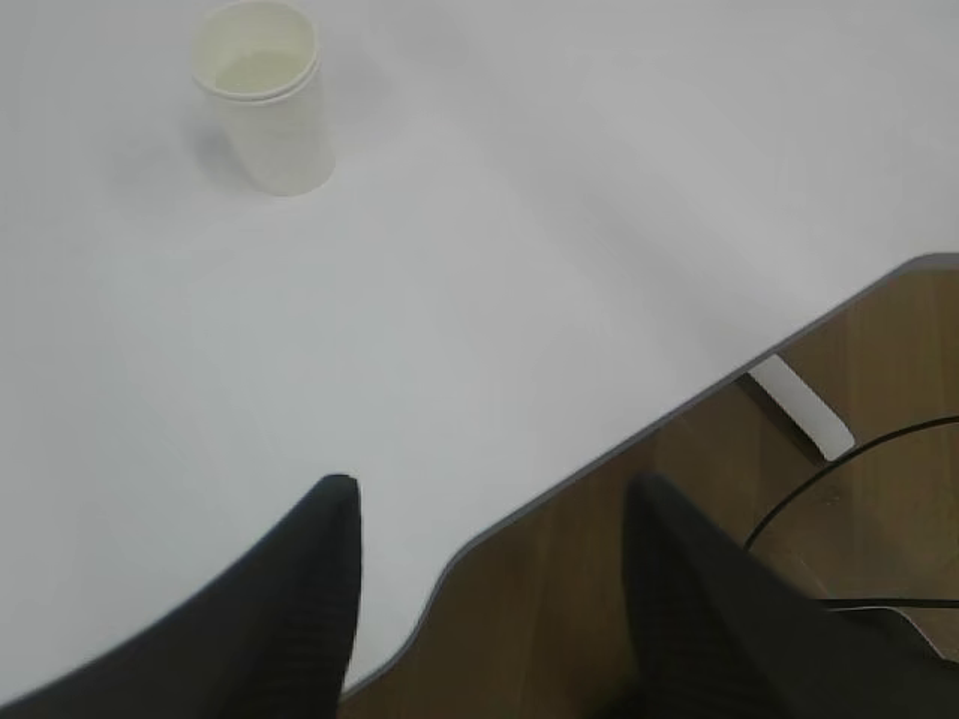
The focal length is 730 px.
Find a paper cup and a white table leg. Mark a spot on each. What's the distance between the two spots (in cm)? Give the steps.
Paper cup: pixel (255, 45), depth ~ 42.0 cm
White table leg: pixel (784, 385), depth ~ 119.5 cm
Gap across the image ~ 66.5 cm
Depth gap = 119.5 - 42.0 = 77.5 cm
Total distance = sqrt(gap across the image**2 + depth gap**2) = sqrt(66.5**2 + 77.5**2) = 102.1 cm
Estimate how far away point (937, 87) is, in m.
0.49
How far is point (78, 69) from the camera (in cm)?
48.9
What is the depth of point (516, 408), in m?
0.37
